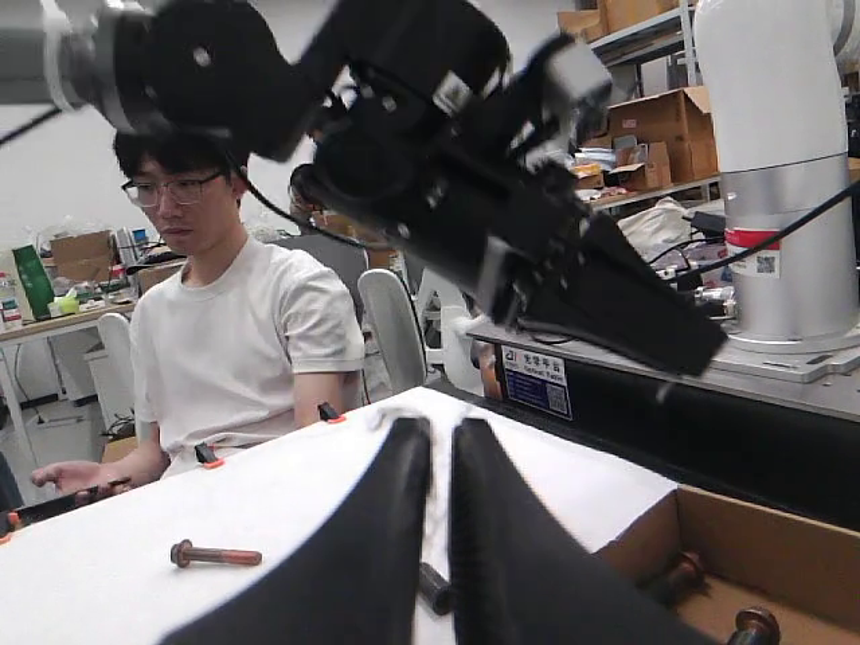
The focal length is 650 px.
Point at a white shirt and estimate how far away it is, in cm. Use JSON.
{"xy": [219, 348], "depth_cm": 96.2}
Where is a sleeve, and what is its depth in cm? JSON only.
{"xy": [324, 336], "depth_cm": 94.7}
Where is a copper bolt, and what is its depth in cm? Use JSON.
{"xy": [183, 554], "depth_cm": 49.8}
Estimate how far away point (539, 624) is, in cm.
6.1
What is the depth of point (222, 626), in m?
0.06
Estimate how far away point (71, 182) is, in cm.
357.9
